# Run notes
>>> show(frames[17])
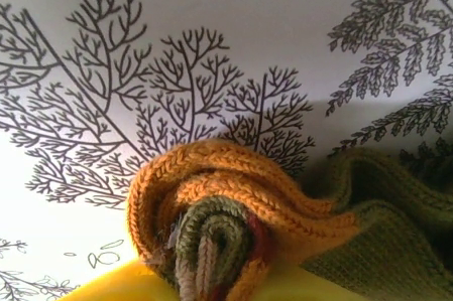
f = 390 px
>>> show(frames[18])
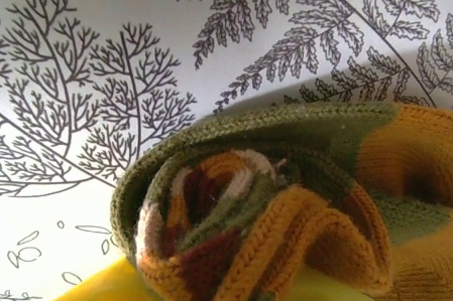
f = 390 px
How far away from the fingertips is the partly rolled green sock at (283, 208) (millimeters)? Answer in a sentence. It's 35 millimetres.
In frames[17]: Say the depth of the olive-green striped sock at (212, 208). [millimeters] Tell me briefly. About 74 millimetres.
